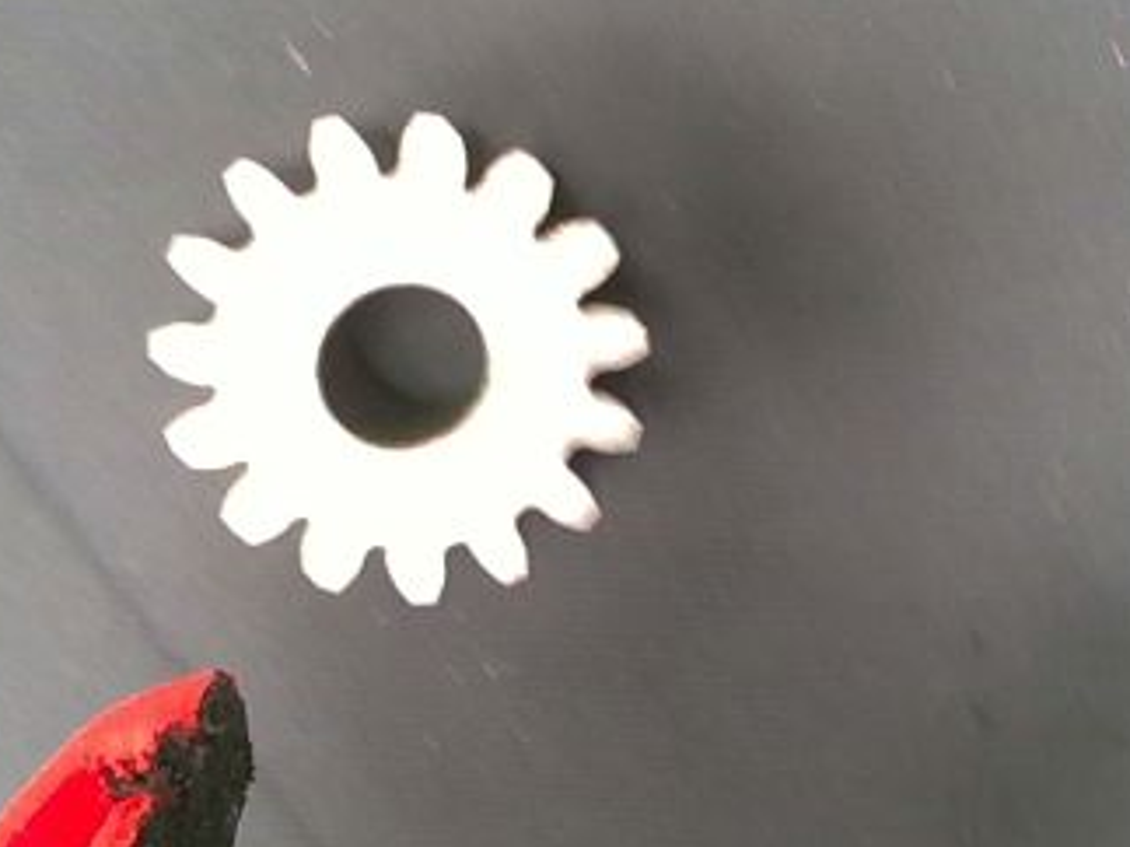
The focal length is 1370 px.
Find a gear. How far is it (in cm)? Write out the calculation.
Location: (414, 229)
Edge pixels: (228, 190), (564, 526)
Apparent span = √((564 − 228)² + (526 − 190)²) = 475 px
Actual span ≈ 4.0 cm
Depth = focal length × actual span / apparent span = 1370 × 4.0 / 475 = 11.5 cm
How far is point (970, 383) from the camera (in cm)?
14.5
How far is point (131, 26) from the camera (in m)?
0.131
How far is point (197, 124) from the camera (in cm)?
13.4
